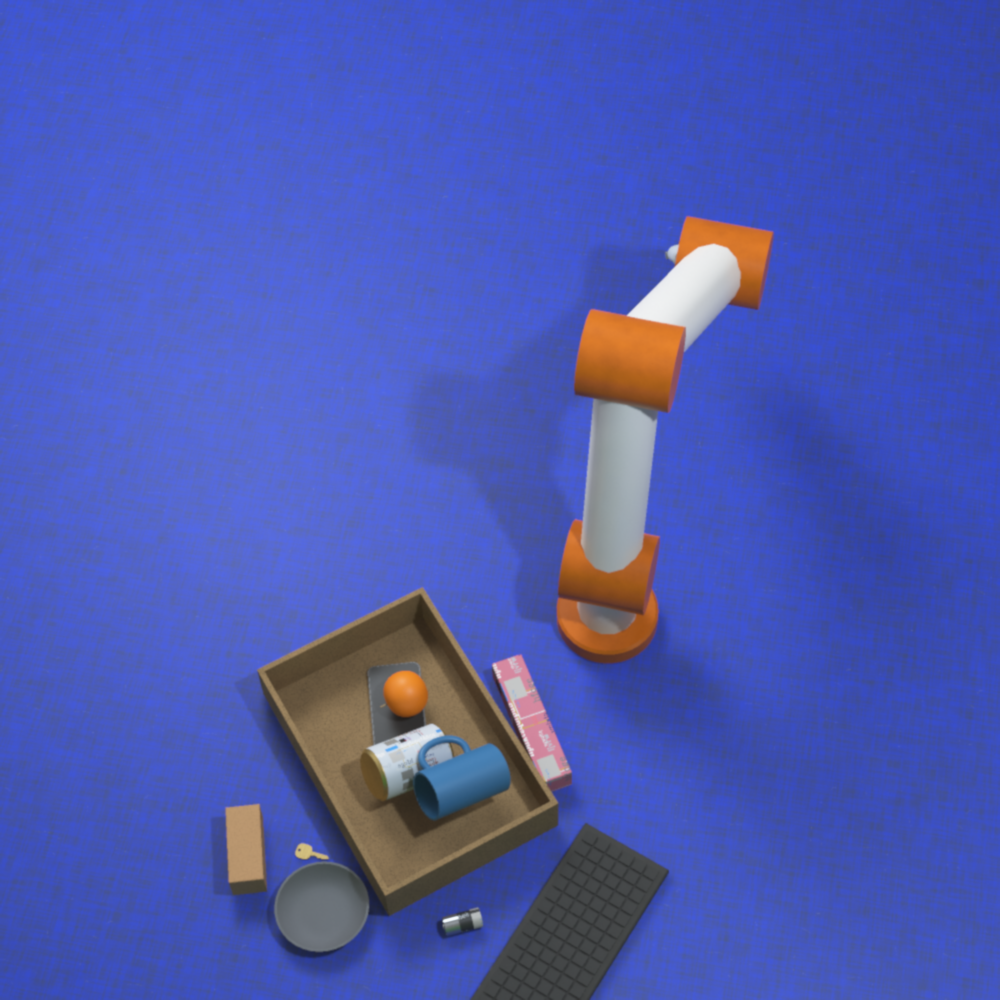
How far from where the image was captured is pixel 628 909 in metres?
2.880

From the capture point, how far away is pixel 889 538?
125.41 inches

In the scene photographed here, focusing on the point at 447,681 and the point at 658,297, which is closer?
the point at 658,297

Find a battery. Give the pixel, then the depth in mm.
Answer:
[462,921], 2867 mm

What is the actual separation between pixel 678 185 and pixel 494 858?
119.9cm

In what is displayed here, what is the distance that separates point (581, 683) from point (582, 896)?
323mm

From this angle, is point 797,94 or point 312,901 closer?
point 312,901

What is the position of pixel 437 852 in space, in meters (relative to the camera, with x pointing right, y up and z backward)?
(-0.084, -0.475, -2.942)

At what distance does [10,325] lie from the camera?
3423 mm

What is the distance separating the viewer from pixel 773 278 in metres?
3.437

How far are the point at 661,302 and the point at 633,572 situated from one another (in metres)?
0.385

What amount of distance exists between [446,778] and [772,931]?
1.557 ft

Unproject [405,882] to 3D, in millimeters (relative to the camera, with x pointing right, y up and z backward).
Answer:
(-123, -498, -2845)

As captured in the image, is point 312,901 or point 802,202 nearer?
point 312,901

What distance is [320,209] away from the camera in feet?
11.582

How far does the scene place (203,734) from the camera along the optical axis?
304.5 centimetres

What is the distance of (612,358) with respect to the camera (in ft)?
8.763

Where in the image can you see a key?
(308, 853)

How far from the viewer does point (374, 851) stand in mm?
2945
